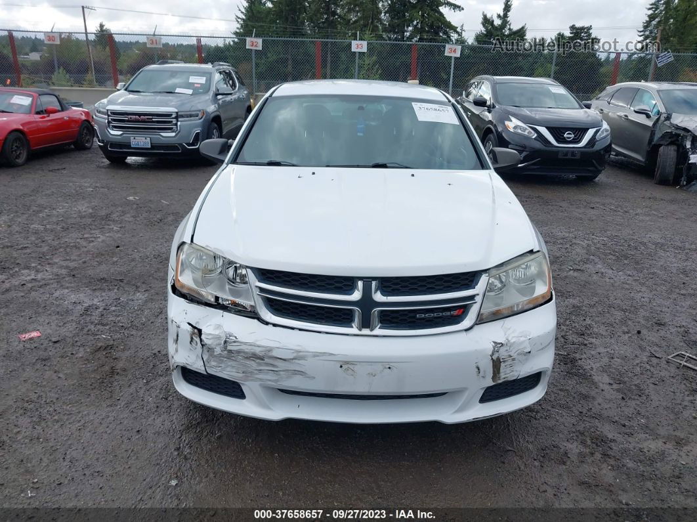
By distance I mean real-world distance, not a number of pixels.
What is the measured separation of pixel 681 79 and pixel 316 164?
795 inches

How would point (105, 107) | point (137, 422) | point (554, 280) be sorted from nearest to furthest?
point (137, 422), point (554, 280), point (105, 107)

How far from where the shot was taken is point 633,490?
2512 mm

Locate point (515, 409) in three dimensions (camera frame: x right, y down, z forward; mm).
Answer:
(752, 668, 2561)

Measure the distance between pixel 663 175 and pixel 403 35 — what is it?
3492 centimetres

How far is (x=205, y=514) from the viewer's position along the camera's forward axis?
2.32 meters

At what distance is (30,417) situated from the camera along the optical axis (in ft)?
9.52

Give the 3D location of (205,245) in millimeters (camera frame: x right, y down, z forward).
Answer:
(-668, -73, 2648)

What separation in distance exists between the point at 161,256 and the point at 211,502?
343 centimetres

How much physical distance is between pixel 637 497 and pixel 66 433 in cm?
267

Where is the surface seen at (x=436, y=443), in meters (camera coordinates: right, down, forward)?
(0.43, 0.90, 2.80)

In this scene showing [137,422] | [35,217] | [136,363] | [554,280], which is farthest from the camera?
[35,217]

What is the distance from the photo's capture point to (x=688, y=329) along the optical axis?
412 centimetres

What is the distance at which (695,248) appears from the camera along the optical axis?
6191mm

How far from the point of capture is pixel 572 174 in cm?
907

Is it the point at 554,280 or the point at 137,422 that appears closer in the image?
the point at 137,422

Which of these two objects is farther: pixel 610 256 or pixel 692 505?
pixel 610 256

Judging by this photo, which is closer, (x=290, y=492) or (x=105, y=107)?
(x=290, y=492)

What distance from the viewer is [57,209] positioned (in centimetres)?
706

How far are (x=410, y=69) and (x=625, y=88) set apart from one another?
10.1 meters

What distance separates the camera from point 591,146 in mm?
8859

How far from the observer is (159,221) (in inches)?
261

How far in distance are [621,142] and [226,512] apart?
10602 mm
